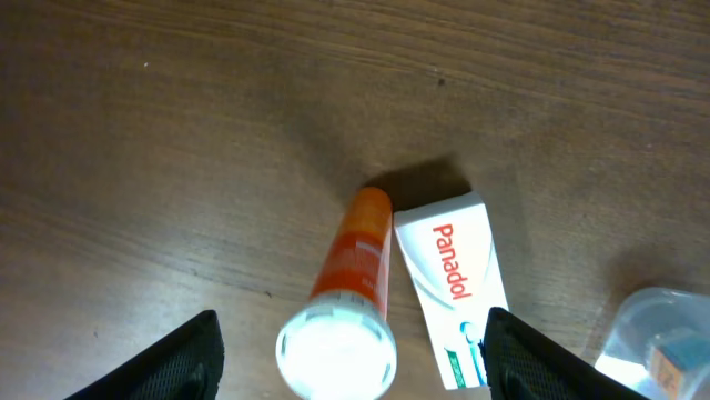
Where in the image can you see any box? 454,282
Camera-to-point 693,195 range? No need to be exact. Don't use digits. twenty centimetres
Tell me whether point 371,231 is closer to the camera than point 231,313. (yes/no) yes
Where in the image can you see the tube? 354,277
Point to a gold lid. not found
